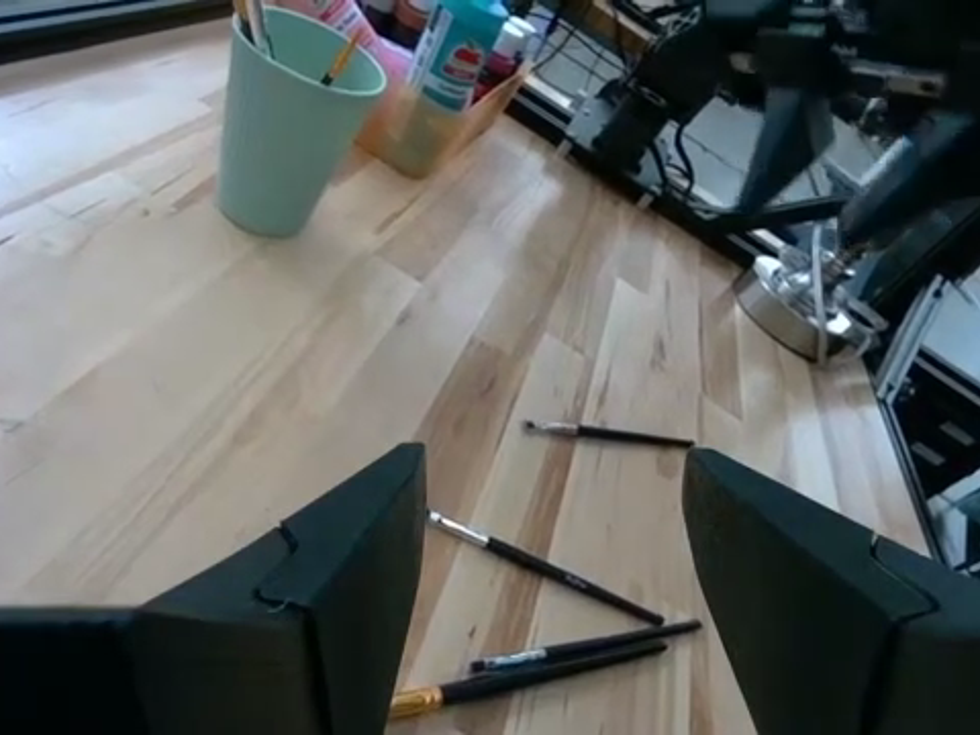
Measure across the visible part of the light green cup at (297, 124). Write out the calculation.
Real span ~ 6.8 cm
Opposite edges: (225, 117), (355, 130)
Apparent span = sqrt((355 - 225)**2 + (130 - 117)**2) = 131 px
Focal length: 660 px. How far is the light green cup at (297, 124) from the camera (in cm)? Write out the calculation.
Distance from the camera = focal length * real span / apparent span = 660 * 6.8 / 131 = 34.3 cm
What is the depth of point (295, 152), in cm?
35.2
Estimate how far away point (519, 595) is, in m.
0.311
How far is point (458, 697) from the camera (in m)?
0.258
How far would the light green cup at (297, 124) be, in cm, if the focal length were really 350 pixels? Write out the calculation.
Distance from the camera = focal length * real span / apparent span = 350 * 6.8 / 131 = 18.2 cm
